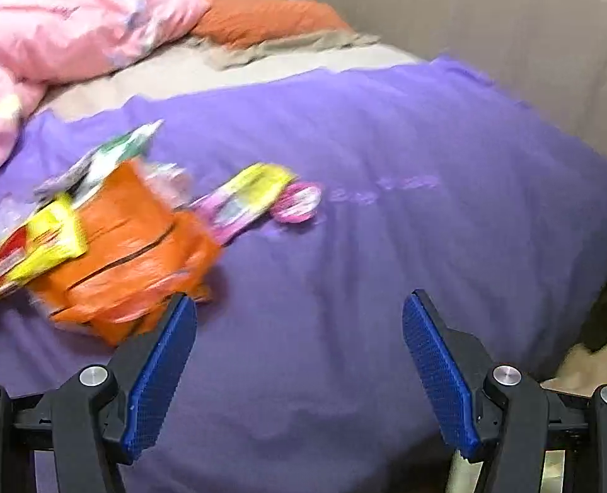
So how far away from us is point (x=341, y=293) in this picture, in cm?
about 30.8 centimeters
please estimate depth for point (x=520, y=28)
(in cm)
about 63.1 centimeters
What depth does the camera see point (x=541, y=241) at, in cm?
about 35.8 centimeters
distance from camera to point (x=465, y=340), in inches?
about 3.6 inches
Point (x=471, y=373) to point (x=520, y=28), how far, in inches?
about 33.1 inches
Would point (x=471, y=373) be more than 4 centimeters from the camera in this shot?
yes
